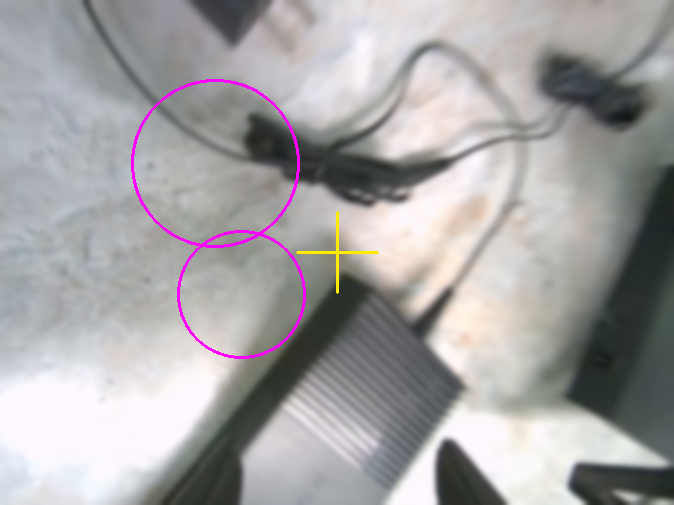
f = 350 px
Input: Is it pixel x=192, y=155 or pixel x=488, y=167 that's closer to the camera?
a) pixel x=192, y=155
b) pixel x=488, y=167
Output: a
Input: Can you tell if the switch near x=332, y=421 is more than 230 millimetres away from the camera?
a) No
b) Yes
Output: a
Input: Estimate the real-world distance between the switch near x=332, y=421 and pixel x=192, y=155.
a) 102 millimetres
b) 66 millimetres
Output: a
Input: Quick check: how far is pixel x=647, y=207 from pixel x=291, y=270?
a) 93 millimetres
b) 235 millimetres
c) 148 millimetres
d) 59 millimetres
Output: b
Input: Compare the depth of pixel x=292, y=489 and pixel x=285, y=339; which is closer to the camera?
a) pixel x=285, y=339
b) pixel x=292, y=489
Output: b
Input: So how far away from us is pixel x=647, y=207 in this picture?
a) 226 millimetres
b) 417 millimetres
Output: a
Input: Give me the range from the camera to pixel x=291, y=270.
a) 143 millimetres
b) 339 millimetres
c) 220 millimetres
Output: a
